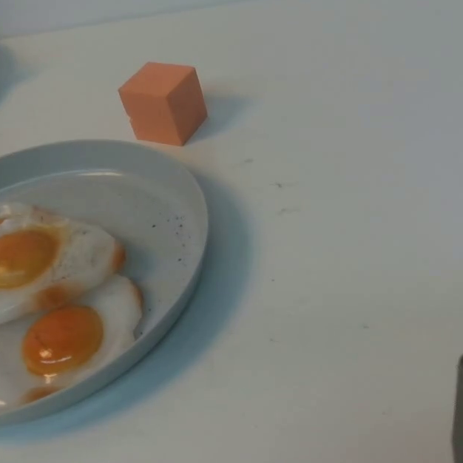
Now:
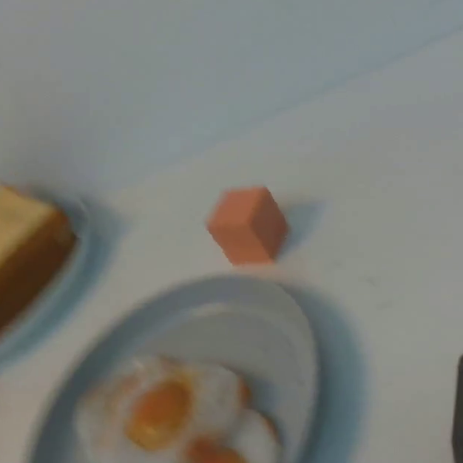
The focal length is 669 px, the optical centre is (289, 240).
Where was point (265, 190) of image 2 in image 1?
[192, 70]
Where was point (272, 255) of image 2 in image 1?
[183, 138]
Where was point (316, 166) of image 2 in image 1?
[248, 66]
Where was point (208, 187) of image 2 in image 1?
[128, 57]
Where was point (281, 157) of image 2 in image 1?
[214, 48]
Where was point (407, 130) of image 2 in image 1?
[349, 56]
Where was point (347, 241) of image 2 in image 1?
[263, 142]
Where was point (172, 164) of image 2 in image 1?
[94, 26]
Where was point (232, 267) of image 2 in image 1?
[136, 140]
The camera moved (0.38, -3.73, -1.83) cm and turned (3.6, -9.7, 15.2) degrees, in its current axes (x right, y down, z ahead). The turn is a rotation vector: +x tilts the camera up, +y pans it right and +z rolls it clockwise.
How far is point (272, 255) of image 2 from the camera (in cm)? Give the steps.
Same point in image 1: (183, 138)
Lens distortion: small
Without the rotation = (183, 138) rotated by (-3.6, 9.7, -15.2) degrees = (279, 197)
Shift in y = 197 - 255 = -58 px
Pixels from centre = 197 - 240 = -43 px
Depth = (focal length * move down - pixels from centre * move ahead) / shift = (669 * (-3.73) - (-43) * (-1.83)) / (-58) = (-2495.37 - 78.69) / (-58) = -2574.06 / (-58) = 44.4 cm
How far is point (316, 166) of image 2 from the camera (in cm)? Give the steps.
Same point in image 1: (248, 66)
Lens distortion: small
Without the rotation = (248, 66) rotated by (-3.6, 9.7, -15.2) degrees = (322, 112)
Shift in y = 112 - 166 = -54 px
Pixels from centre = 112 - 240 = -128 px
Depth = (focal length * move down - pixels from centre * move ahead) / shift = (669 * (-3.73) - (-128) * (-1.83)) / (-54) = (-2495.37 - 234.24) / (-54) = -2729.61 / (-54) = 50.5 cm
